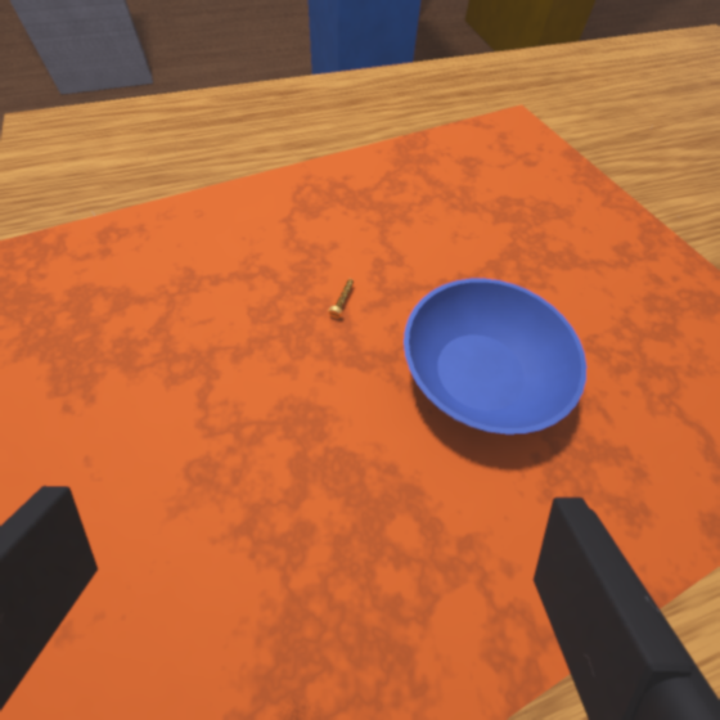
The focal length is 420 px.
- How far does the camera sit from the bolt at column 337, row 307? I need it in inches. Leave out the unit.
= 11.2
- In this image, is the bowl at column 495, row 356 over 5 in away from the camera?
= Yep.
- Measure the straight-line distance from the bolt at column 337, row 307 to the bowl at column 495, row 356. I need it in inches. Leave out the unit.
= 4.3
